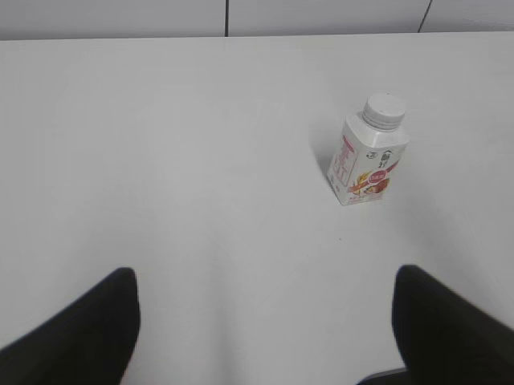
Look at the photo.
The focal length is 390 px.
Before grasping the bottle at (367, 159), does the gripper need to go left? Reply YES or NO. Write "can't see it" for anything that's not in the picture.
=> NO
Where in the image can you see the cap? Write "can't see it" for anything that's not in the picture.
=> (382, 111)
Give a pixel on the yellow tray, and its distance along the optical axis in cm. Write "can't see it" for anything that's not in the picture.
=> can't see it
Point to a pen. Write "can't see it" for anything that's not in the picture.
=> can't see it
